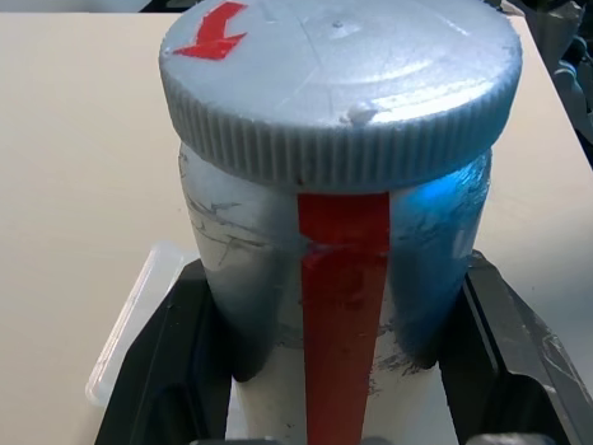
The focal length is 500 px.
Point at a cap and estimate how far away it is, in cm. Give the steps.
Position in the image: (327, 82)
Opposite edges: (163, 82), (517, 82)
Size in the image = 517 − 163 = 354 px
Physical size ≈ 4.8 cm
Depth = focal length × physical size ÷ size in the image = 500 × 4.8 ÷ 354 = 6.8 cm
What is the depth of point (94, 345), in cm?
25.1
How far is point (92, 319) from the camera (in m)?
0.26
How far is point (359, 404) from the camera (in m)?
0.10
